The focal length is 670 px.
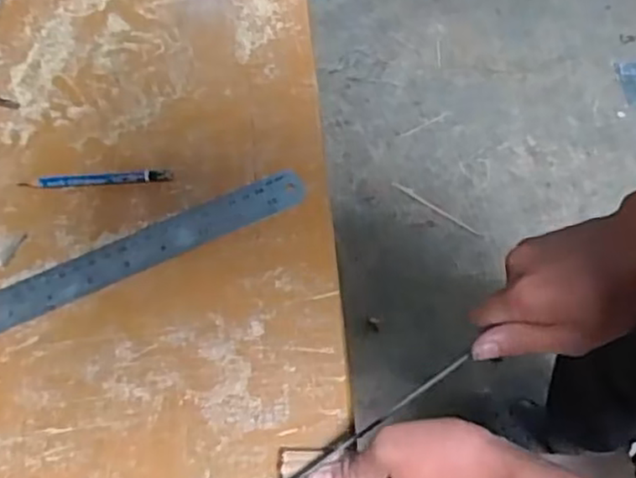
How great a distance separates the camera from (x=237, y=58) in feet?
1.73

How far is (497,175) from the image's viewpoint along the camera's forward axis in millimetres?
1337

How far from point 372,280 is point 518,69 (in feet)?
1.98

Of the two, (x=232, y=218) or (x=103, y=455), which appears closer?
(x=103, y=455)

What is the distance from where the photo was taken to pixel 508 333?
40.8cm

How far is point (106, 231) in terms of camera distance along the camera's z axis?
1.569 feet

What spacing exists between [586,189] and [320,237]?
3.316 ft

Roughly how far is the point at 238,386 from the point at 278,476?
59mm

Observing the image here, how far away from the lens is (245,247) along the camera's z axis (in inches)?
18.39

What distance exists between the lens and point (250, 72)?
0.52m

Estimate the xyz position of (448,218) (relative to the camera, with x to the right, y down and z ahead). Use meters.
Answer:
(0.265, -0.043, 1.320)

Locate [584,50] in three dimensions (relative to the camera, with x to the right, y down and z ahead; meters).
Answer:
(0.613, -0.431, 1.435)

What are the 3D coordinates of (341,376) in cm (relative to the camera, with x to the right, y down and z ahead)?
(1.7, 8.5, 43.5)

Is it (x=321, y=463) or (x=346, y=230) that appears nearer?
(x=321, y=463)

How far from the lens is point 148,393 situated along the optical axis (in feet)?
1.44

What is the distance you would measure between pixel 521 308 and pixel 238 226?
0.20 metres

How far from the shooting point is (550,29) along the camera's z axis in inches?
57.85

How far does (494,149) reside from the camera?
4.458 ft

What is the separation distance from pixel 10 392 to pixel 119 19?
0.29 m

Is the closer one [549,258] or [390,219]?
[549,258]

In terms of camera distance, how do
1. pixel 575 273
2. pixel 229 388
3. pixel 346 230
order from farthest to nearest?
1. pixel 346 230
2. pixel 229 388
3. pixel 575 273

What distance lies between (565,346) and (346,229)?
90.8 cm

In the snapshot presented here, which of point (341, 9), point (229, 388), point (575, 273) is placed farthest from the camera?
point (341, 9)
